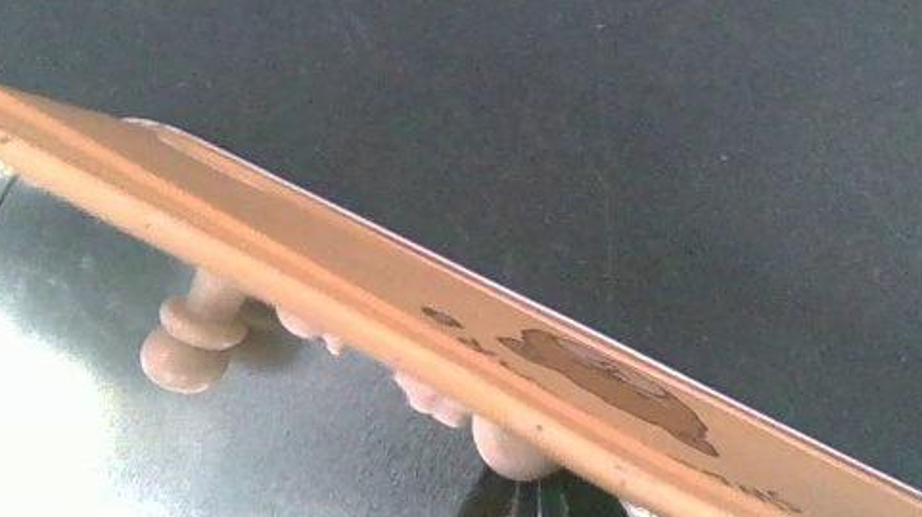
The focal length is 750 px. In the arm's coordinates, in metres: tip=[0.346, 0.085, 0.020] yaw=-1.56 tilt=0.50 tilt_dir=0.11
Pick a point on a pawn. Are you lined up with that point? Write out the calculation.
Pawn: at (184, 355)
Spot straight below the gripper: (541, 489)
Offset right in the image ≈ -0.047 m
Offset up in the image ≈ 0.017 m
Image right, in the arm's axes = (cos(yaw), sin(yaw)) = (cos(-1.56), sin(-1.56)) = (0.011, -1.000)
Image up, in the arm's axes = (-sin(yaw), cos(yaw)) = (1.000, 0.011)
Move = offset right × image right + offset up × image up = -0.047 × (0.011, -1.000) + 0.017 × (1.000, 0.011) = (0.016, 0.047) m
Target = tip + move = (0.346, 0.085) + (0.016, 0.047) = (0.362, 0.132) m
Length of the move = √(0.016² + 0.047²) = 0.050 m
Lined up (within 0.02 m)? 0.050 ≥ 0.02, so no
